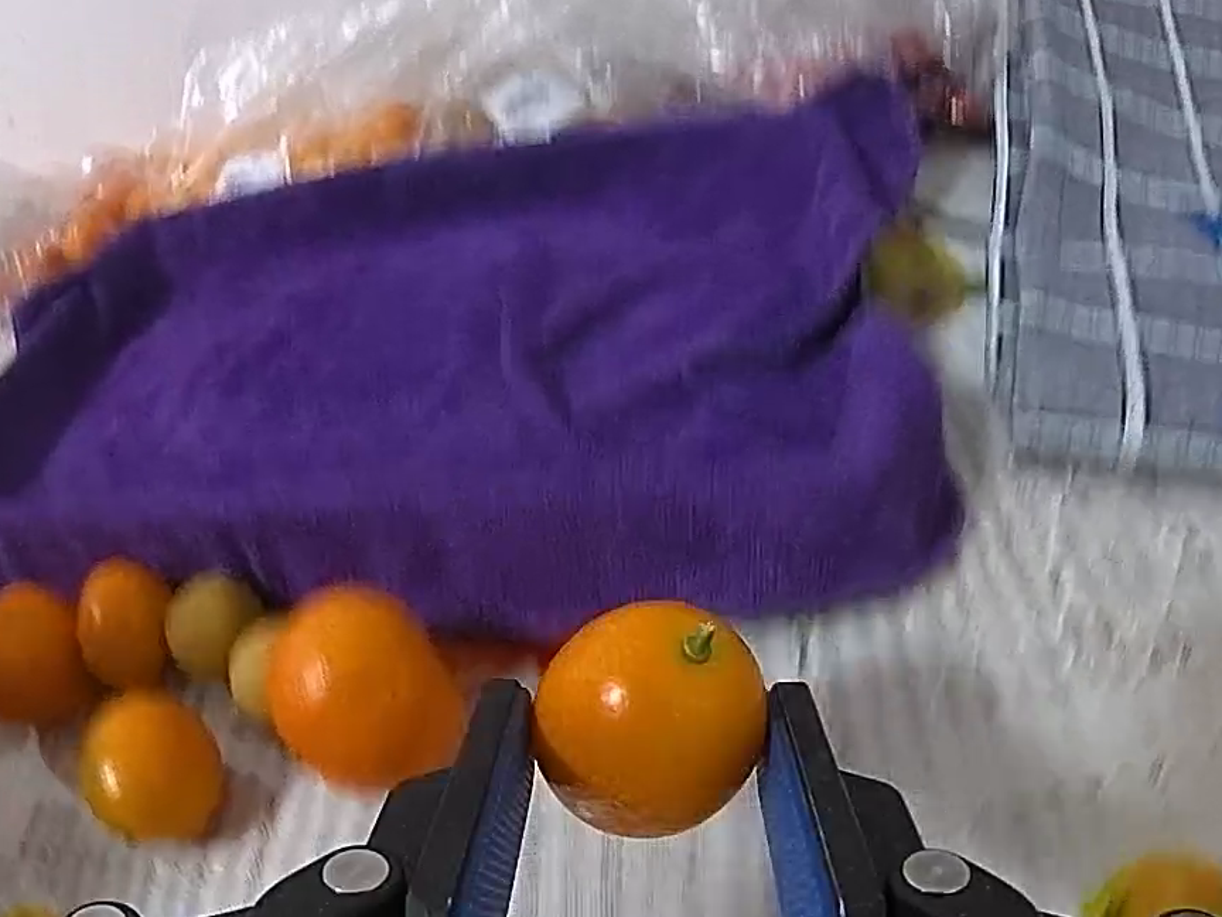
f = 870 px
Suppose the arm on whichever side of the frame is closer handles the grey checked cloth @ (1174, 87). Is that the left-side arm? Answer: no
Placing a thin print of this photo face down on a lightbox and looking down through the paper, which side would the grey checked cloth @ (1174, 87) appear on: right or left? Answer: left
